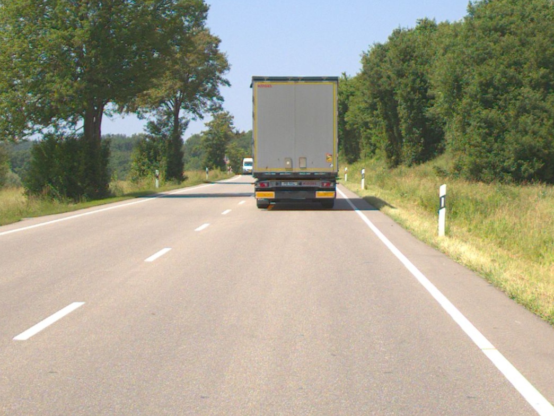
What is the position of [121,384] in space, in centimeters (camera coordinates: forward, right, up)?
(1235, -105, -119)

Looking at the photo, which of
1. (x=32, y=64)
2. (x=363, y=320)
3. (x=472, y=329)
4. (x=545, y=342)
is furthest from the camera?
(x=32, y=64)

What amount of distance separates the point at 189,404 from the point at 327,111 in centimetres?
4208

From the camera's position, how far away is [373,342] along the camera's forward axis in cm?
1534

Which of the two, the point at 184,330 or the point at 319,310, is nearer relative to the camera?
the point at 184,330

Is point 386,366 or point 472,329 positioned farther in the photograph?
point 472,329

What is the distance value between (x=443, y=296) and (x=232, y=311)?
303cm

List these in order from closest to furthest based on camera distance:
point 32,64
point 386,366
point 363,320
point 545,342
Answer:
point 386,366
point 545,342
point 363,320
point 32,64

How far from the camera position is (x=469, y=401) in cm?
1160

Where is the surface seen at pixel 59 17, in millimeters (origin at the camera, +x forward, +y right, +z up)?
(76035, -9066, 7891)

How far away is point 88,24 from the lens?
73533 millimetres

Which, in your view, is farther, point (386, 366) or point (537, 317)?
point (537, 317)

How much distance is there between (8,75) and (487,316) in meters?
59.1

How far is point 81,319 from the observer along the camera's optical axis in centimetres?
1736

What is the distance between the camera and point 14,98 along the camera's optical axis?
3072 inches

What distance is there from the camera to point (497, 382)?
41.3 ft

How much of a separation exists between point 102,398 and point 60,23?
6549 centimetres

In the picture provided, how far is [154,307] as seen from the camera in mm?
18792

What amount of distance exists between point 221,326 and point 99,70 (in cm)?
5810

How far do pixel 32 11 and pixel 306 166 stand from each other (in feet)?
80.0

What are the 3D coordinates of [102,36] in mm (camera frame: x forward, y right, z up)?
(73242, -7040, 6863)

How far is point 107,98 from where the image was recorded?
74.5 metres

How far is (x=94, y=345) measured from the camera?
1502cm
